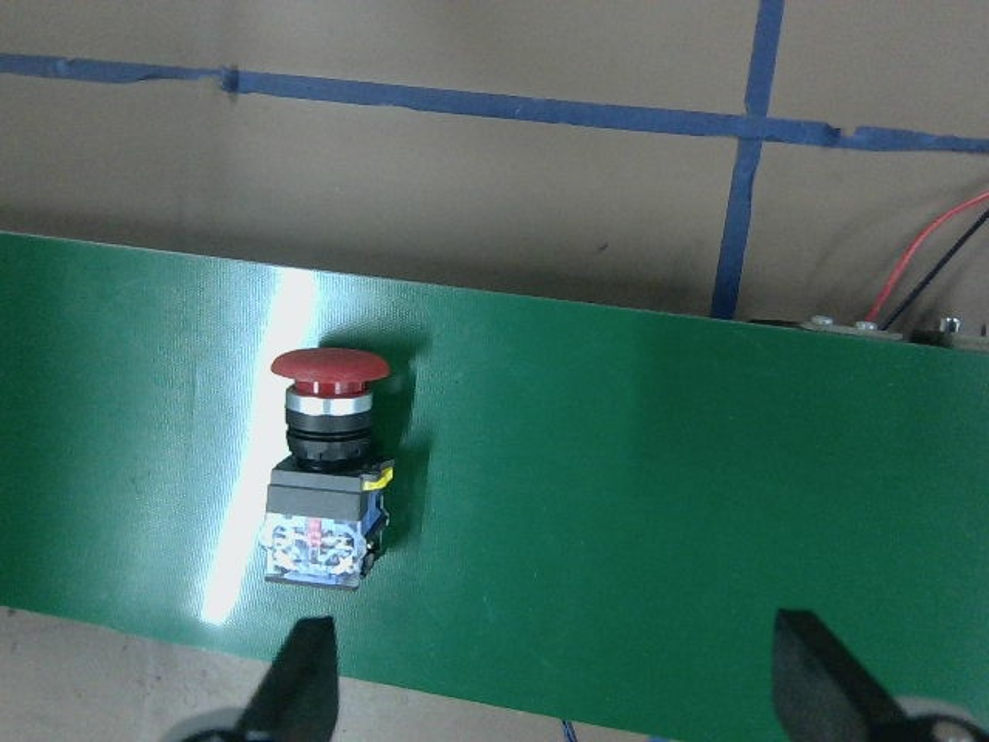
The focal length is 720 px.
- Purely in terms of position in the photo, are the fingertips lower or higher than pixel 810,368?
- lower
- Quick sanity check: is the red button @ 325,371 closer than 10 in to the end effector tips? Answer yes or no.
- yes
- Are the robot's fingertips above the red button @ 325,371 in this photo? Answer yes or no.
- no
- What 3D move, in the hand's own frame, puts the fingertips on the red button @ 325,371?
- left 2.7 in, up 1.9 in, forward 3.3 in
